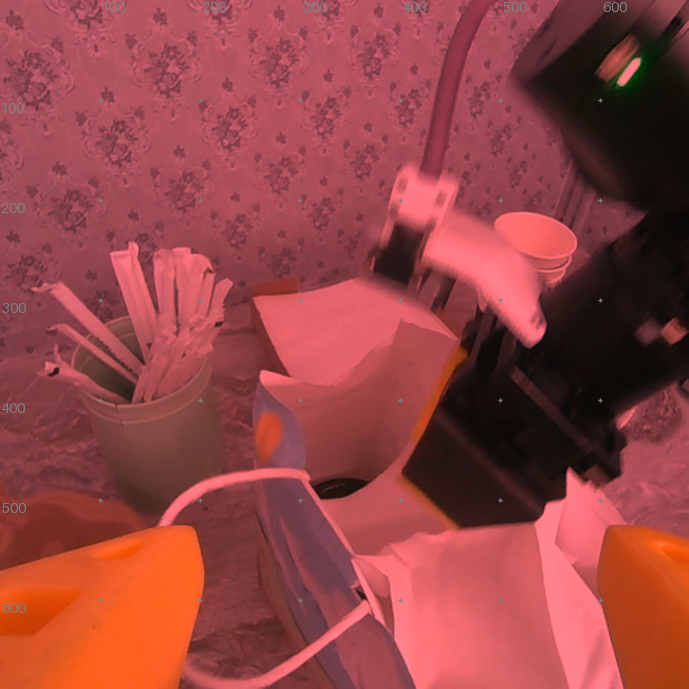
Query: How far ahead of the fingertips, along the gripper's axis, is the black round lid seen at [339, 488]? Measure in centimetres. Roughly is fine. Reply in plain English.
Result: That'd be 27 centimetres.
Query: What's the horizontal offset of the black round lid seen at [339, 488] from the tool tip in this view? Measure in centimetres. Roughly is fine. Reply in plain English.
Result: 4 centimetres left, approximately.
